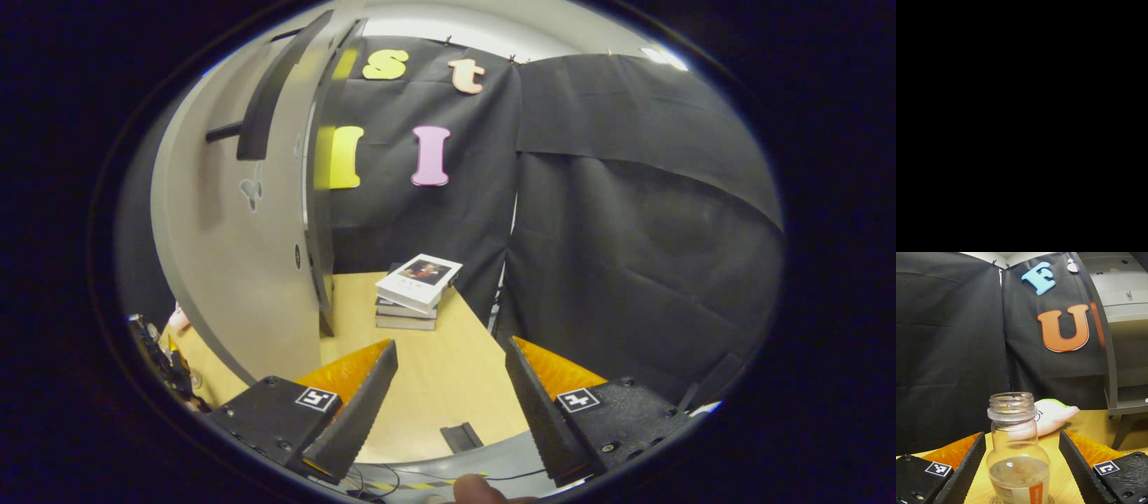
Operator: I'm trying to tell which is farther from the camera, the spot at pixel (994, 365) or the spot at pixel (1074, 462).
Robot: I think the spot at pixel (994, 365).
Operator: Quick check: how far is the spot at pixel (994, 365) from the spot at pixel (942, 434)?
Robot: Approximately 56.4 cm.
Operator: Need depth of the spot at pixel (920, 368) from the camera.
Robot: It's 61.6 cm away.
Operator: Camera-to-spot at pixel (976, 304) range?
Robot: About 78.6 cm from the camera.
